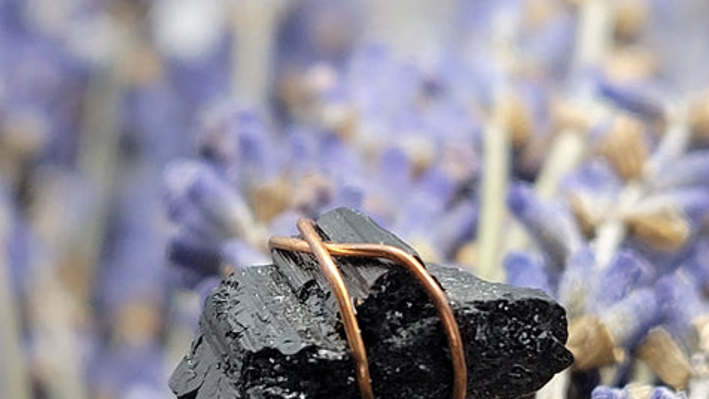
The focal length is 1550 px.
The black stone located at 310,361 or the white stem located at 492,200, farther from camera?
white stem

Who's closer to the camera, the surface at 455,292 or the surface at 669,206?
surface at 455,292

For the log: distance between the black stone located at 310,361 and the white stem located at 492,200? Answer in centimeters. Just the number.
3.8

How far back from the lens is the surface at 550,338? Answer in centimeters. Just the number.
7.1

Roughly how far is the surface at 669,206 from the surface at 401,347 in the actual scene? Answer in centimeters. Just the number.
3.5

